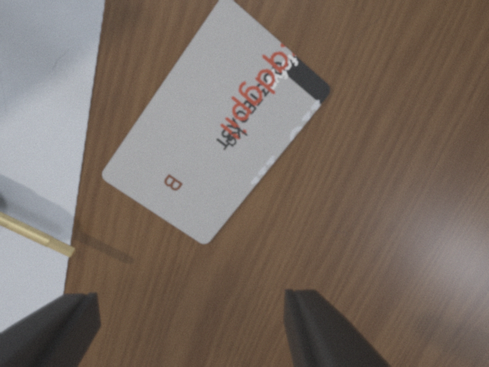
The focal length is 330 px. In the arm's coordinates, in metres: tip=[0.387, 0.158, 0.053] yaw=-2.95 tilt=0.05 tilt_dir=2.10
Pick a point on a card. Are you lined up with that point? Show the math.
Card: at (216, 124)
Where the gripper would land: (207, 211)
Error right in the image: about 0.005 m
Error up in the image: about 0.038 m
Image right, in the arm's axes = (cos(yaw), sin(yaw)) = (cos(-2.95), sin(-2.95)) = (-0.982, -0.190)
Image up, in the arm's axes = (-sin(yaw), cos(yaw)) = (0.190, -0.982)
Move = error right * image right + error up * image up = 0.005 * (-0.982, -0.190) + 0.038 * (0.190, -0.982) = (0.002, -0.038) m
Goal = tip + move = (0.387, 0.158) + (0.002, -0.038) = (0.389, 0.120) m
Distance to move = sqrt(0.002^2 + (-0.038)^2) = 0.038 m
Lined up (within 0.02 m)? 0.038 >= 0.02, so no
